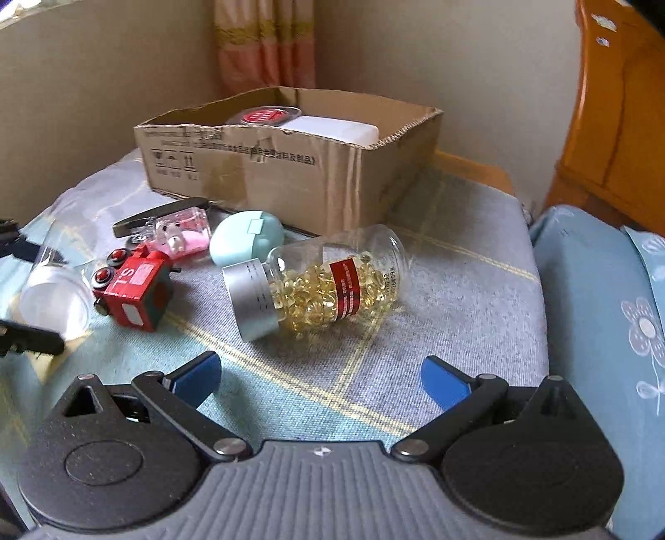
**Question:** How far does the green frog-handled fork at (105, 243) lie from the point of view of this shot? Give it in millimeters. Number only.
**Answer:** no green frog-handled fork visible

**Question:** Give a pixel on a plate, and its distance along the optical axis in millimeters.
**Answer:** not in view

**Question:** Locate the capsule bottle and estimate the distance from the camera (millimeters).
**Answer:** (320, 283), 152 mm

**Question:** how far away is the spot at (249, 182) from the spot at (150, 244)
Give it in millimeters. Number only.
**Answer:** 87

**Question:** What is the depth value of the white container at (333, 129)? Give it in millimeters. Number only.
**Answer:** 251

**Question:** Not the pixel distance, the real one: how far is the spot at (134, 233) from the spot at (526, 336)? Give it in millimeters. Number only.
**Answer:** 299

